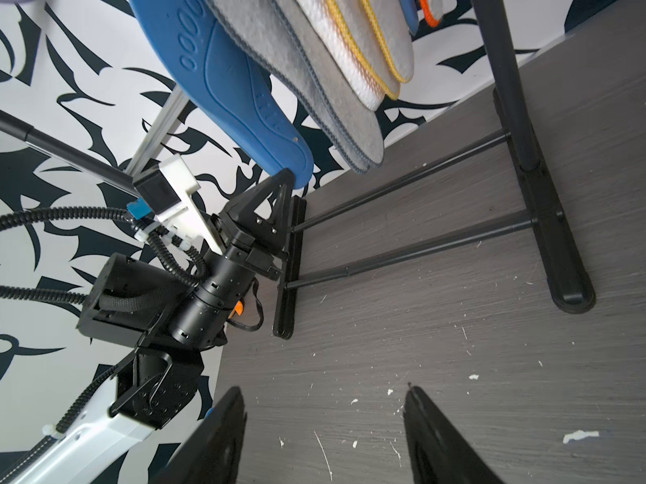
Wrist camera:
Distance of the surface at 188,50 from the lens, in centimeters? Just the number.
21.1
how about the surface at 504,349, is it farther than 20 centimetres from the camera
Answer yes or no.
yes
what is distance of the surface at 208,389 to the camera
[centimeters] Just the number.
84.7
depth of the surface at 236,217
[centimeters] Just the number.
27.1
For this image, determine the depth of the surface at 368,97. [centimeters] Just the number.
24.1
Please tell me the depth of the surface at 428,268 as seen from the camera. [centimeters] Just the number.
47.6
